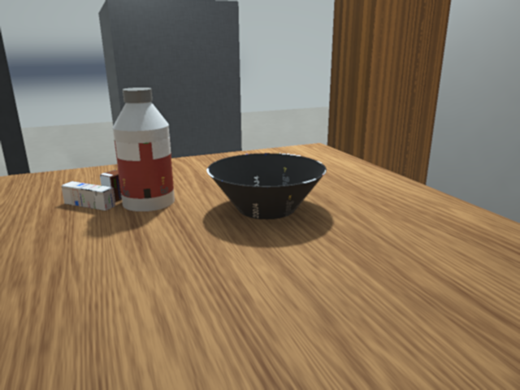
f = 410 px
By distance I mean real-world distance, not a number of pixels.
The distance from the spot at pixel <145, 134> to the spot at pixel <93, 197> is 9.9 cm.
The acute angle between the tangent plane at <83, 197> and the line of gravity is 0°.
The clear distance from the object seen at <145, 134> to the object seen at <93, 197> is 0.8 cm.
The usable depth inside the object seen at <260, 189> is 4.3 cm.
